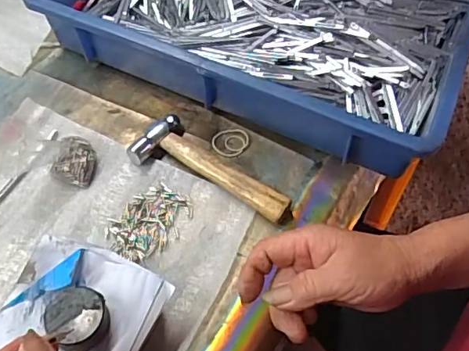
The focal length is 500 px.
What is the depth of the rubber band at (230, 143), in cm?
50.3
